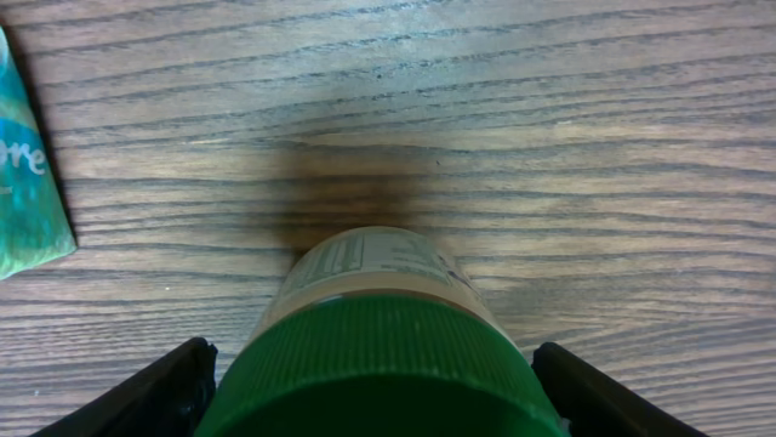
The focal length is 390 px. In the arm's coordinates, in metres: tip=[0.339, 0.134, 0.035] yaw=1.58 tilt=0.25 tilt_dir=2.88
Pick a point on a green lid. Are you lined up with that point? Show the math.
Green lid: at (383, 364)
Spot straight below the gripper: (376, 294)
Gap right in the image ≈ -0.002 m
Gap up in the image ≈ 0.020 m, ignoring height (the point only appears below the landing spot because of the viewpoint)
Image right, in the arm's axes = (cos(yaw), sin(yaw)) = (cos(1.58), sin(1.58)) = (-0.009, 1.000)
Image up, in the arm's axes = (-sin(yaw), cos(yaw)) = (-1.000, -0.009)
Move = gap right × image right + gap up × image up = -0.002 × (-0.009, 1.000) + 0.020 × (-1.000, -0.009) = (-0.020, -0.002) m
Target = tip + move = (0.339, 0.134) + (-0.020, -0.002) = (0.319, 0.132) m
Distance to move = √((-0.020)² + (-0.002)²) = 0.02010 m
Lined up (within 0.02 m)? 0.02010 ≥ 0.02, so no
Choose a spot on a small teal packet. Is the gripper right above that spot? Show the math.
Small teal packet: at (36, 236)
Spot straight below the gripper: (376, 294)
Gap right in the image ≈ -0.100 m
Gap up in the image ≈ 0.024 m
Image right, in the arm's axes = (cos(yaw), sin(yaw)) = (cos(1.58), sin(1.58)) = (-0.009, 1.000)
Image up, in the arm's axes = (-sin(yaw), cos(yaw)) = (-1.000, -0.009)
Move = gap right × image right + gap up × image up = -0.100 × (-0.009, 1.000) + 0.024 × (-1.000, -0.009) = (-0.023, -0.100) m
Target = tip + move = (0.339, 0.134) + (-0.023, -0.100) = (0.316, 0.034) m
Distance to move = √((-0.023)² + (-0.100)²) = 0.103 m
Lined up (within 0.02 m)? 0.103 ≥ 0.02, so no
